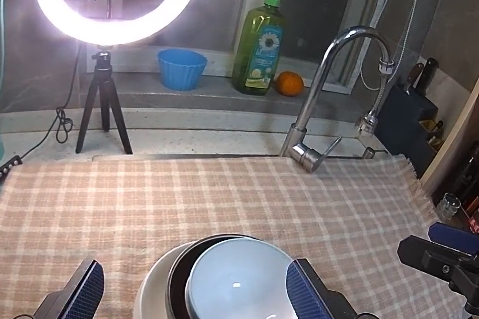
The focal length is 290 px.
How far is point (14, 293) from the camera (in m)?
0.304
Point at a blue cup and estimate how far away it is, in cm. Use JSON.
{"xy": [182, 68], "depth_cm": 58.1}
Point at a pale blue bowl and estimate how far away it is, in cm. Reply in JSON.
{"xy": [244, 297], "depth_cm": 24.4}
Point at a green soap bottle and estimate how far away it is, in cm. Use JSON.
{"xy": [261, 43], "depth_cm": 57.4}
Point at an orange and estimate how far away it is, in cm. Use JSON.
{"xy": [290, 82], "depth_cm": 67.4}
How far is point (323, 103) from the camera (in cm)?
72.6
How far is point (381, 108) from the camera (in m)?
0.730
